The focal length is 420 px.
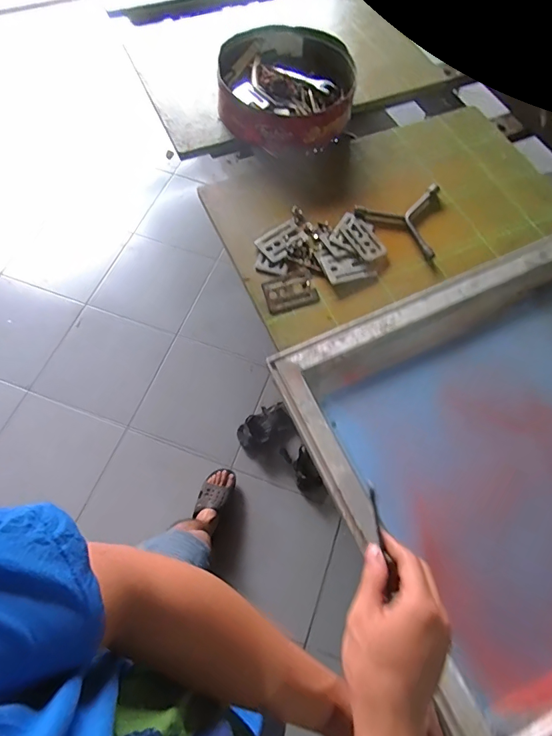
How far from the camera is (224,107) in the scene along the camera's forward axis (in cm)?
76.6

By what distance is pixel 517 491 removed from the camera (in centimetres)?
53.9

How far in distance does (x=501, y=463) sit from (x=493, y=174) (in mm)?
522

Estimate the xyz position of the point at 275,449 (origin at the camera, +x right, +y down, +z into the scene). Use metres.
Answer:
(-0.001, 0.279, 1.436)

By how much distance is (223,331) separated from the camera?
160.2cm

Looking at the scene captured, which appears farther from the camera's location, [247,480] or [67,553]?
[247,480]

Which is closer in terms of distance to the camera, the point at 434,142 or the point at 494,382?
the point at 494,382

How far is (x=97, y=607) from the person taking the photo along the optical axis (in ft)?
0.811

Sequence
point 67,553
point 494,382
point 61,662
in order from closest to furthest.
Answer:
1. point 61,662
2. point 67,553
3. point 494,382

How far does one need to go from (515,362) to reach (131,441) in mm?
1260

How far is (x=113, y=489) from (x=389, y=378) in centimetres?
117.0

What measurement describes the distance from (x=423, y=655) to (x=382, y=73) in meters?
1.142

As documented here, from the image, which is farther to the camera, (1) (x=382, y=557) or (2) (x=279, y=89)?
(2) (x=279, y=89)

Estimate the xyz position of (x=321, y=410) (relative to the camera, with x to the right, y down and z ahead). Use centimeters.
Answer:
(6.2, 5.7, 56.4)

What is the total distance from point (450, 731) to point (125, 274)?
1731 millimetres

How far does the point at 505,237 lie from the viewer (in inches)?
27.27

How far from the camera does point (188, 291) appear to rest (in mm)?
1809

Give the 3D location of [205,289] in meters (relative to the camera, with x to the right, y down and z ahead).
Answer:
(-0.280, -0.309, 1.643)

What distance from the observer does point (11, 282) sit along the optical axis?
175.0 cm

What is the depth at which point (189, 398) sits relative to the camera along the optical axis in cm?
158.2

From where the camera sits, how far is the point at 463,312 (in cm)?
60.7

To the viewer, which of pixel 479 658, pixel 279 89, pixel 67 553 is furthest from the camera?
pixel 279 89

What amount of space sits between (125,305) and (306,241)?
1.257 meters
